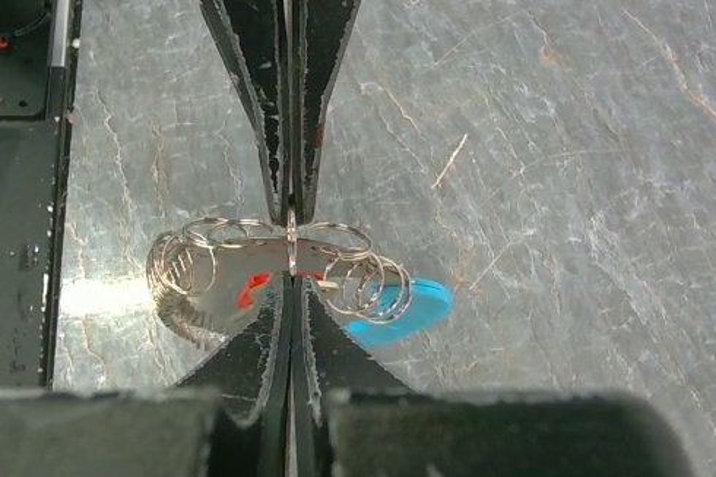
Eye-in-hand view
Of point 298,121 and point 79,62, point 298,121 is higher.
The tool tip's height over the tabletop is 26 cm.
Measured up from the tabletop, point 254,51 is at 30 cm.
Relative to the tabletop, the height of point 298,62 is 29 cm.
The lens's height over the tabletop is 41 cm.
